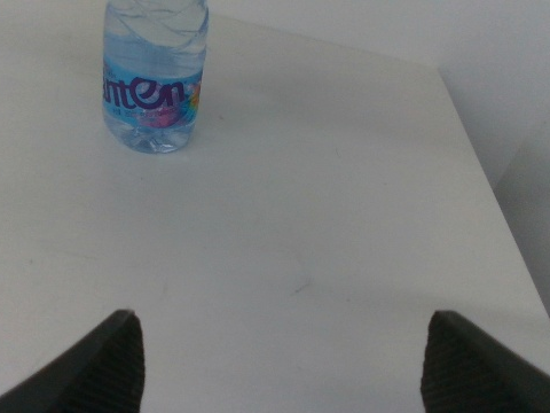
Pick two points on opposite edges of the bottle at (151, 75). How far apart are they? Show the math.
Real size ≈ 6.4 cm
Edges: (103, 75), (201, 77)
Size in pixels = √((201 - 103)² + (77 - 75)²) = 98 px
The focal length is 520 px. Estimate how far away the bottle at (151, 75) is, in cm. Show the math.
Depth = focal length · real size / size in pixels = 520 · 6.4 / 98 = 34.0 cm
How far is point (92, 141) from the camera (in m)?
0.36
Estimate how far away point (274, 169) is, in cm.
38.9
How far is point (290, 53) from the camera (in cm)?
54.8
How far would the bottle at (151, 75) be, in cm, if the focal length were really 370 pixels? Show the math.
Depth = focal length · real size / size in pixels = 370 · 6.4 / 98 = 24.2 cm
